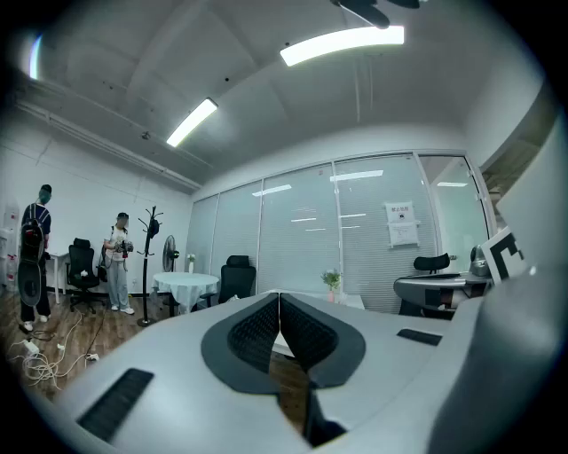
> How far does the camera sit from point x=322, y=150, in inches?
70.2 in
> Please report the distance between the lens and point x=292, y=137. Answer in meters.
2.085 m
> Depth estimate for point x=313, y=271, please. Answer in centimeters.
150.5 cm
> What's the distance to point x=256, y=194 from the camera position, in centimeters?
215.6 cm
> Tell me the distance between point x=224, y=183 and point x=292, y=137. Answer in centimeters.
163.5 cm
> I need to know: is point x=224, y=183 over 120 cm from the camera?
Yep
